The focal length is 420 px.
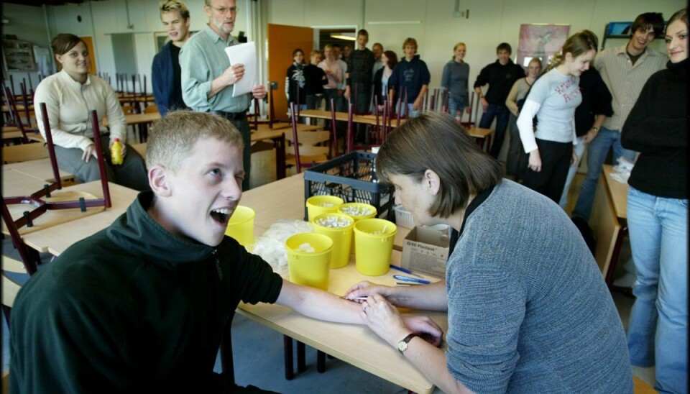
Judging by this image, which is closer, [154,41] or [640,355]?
[640,355]

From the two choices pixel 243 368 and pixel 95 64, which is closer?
pixel 243 368

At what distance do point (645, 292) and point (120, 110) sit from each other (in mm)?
3119

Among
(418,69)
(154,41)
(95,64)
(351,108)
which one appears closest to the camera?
(351,108)

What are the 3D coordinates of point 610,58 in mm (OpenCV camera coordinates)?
(2112, -1100, 3365)

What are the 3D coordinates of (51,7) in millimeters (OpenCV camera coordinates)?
(-7915, -5106, 11406)

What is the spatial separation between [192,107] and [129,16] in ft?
29.7

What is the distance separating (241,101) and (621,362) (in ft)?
7.45

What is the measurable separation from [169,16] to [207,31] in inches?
18.3

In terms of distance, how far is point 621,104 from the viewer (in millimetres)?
3336

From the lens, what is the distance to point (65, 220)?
1.70 metres

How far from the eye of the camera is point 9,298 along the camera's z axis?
1119 mm

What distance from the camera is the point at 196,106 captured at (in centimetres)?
243

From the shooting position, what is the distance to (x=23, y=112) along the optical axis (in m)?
5.32

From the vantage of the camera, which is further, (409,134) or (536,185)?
(536,185)

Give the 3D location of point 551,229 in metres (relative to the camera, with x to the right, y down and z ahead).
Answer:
(0.44, 0.07, 0.90)

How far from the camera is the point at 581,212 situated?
3428mm

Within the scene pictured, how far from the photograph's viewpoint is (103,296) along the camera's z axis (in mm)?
772

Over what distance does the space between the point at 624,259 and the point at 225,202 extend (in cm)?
301

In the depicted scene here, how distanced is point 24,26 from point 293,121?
1239 cm

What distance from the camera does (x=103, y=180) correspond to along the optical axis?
1.79 meters

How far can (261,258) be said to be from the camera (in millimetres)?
1280

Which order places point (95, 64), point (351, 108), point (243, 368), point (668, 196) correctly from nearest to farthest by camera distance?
1. point (668, 196)
2. point (243, 368)
3. point (351, 108)
4. point (95, 64)
